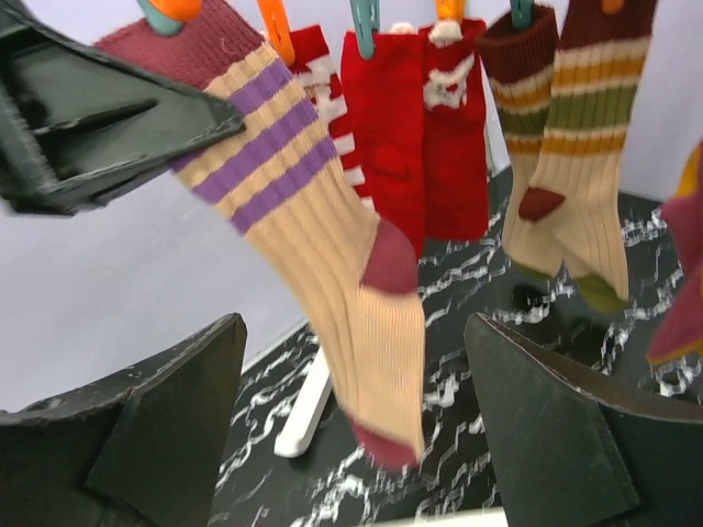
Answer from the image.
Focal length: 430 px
On which side of the brown striped sock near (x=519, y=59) does the gripper appear in the picture, right or left?
Answer: left
When the brown striped sock is moved to the teal clip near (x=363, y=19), does it go right or left in the photo?
Answer: left
Will the fingertips go beyond the teal clip if the gripper is pushed forward 20 cm?
Answer: no
Does the gripper overshoot the brown striped sock with its fingertips when it advances 10 cm in its pointing direction?
Answer: no
